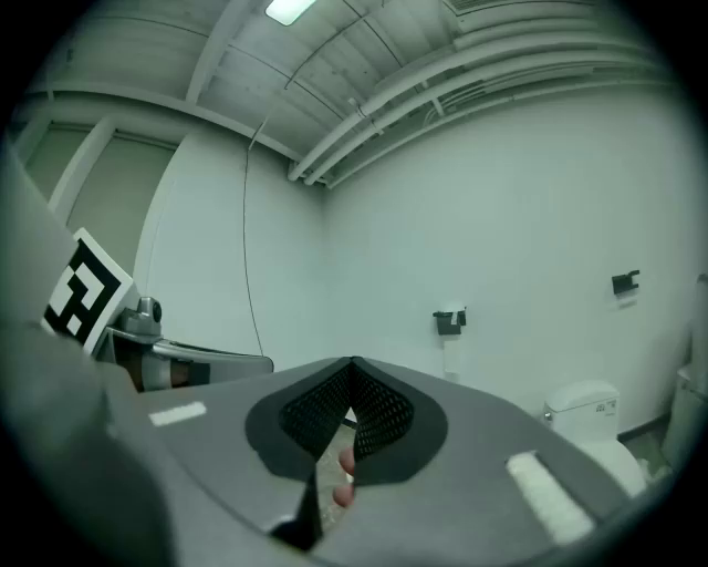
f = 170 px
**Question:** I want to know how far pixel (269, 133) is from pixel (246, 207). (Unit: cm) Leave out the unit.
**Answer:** 82.5

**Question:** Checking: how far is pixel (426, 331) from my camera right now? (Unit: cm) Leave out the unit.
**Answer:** 101.8

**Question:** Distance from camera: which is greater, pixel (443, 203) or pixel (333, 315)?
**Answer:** pixel (333, 315)

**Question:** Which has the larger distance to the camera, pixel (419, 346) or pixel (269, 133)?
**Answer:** pixel (269, 133)

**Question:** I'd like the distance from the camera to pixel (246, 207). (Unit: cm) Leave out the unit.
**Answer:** 117.1

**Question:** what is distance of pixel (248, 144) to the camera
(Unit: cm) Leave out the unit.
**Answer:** 123.3

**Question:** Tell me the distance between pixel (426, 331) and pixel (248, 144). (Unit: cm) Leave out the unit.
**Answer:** 230.2

